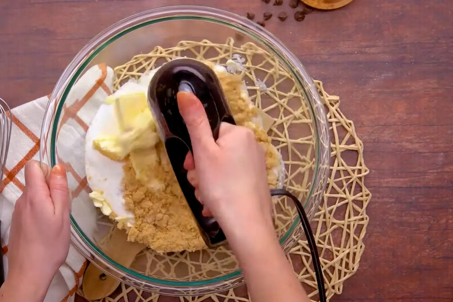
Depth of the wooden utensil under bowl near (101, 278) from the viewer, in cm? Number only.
58.9

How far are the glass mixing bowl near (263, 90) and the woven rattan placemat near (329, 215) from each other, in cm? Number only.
15.5

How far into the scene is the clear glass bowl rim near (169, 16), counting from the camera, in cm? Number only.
59.3

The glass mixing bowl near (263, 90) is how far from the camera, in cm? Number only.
60.1

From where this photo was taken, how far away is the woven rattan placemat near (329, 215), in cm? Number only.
59.5

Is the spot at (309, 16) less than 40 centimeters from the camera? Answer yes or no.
No

